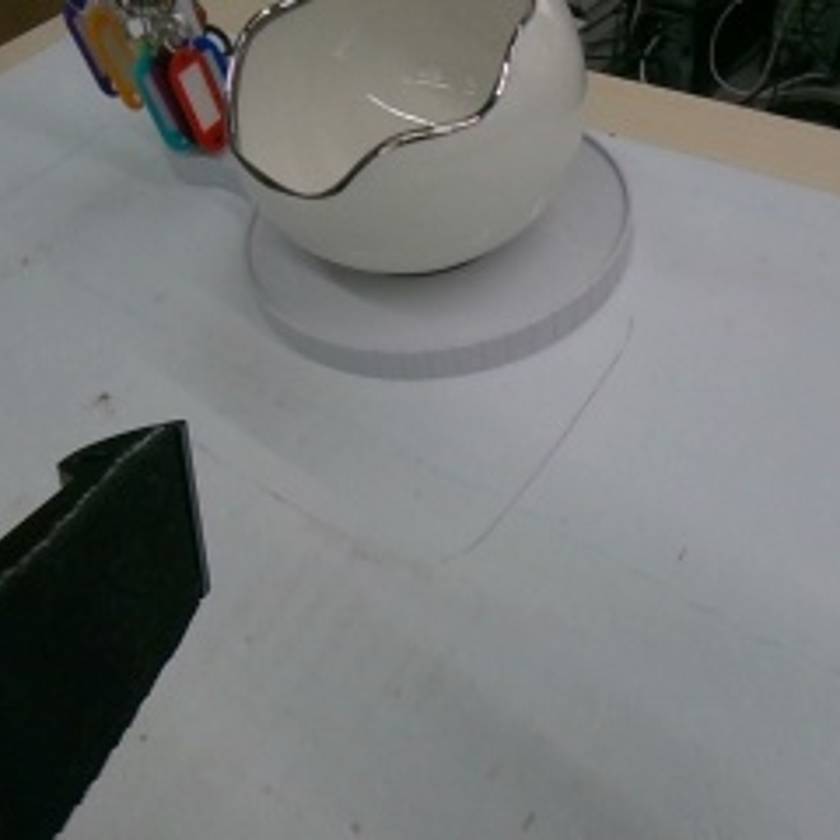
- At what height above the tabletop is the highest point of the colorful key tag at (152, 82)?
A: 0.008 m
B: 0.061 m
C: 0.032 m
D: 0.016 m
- B
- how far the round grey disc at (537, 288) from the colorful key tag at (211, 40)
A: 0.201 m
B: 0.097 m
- A
